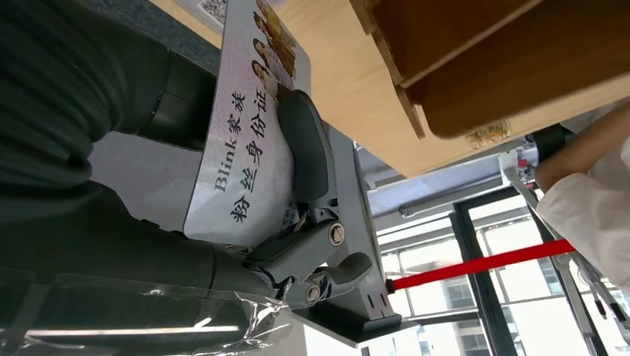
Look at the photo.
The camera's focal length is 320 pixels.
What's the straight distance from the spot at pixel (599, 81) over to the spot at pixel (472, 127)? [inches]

approx. 1.8 inches

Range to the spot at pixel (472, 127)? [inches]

approx. 5.8 inches

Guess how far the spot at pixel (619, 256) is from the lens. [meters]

approx. 0.566 meters

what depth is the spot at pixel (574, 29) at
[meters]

approx. 0.130 meters

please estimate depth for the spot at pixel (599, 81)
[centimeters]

approx. 12.1 centimeters

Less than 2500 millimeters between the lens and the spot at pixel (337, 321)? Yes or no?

yes

